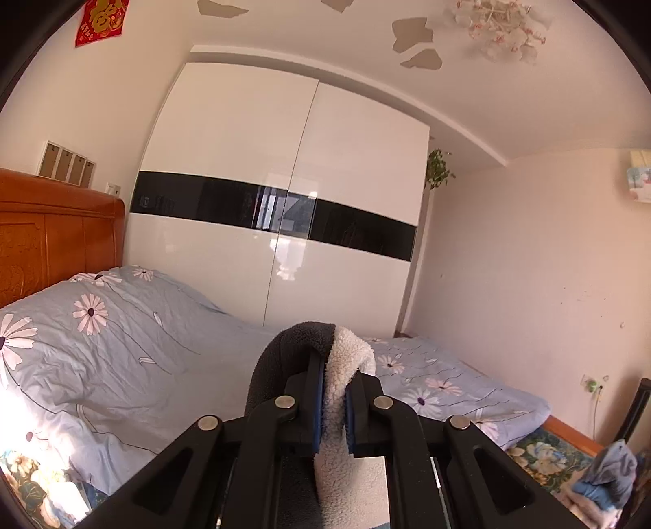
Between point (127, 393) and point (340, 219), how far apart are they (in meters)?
1.48

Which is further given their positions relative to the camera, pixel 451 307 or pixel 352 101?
pixel 451 307

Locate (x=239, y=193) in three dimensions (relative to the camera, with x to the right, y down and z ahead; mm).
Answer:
(-528, -551, 1379)

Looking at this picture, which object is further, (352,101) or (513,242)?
(513,242)

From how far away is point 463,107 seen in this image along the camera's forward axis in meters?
1.41

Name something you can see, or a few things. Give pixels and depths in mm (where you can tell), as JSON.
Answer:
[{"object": "black-and-white fleece jacket", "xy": [346, 358]}, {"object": "black band", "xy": [281, 219]}, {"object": "pale blue daisy-print duvet", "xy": [121, 358], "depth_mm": 501}, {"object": "orange wooden headboard", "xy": [53, 243]}]

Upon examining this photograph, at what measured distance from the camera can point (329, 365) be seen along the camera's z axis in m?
0.10

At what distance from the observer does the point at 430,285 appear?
300.6 centimetres

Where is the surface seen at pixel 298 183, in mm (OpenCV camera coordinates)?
(-179, -628, 1472)

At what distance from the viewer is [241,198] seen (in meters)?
1.39

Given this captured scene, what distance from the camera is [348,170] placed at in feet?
5.06

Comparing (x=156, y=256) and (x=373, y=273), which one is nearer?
(x=156, y=256)

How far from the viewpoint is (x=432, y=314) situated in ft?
9.57

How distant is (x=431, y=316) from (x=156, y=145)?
10.638 feet

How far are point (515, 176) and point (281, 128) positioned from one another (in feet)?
7.29

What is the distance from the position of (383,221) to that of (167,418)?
1.65 meters

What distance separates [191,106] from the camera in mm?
1142

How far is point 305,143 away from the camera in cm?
142.2
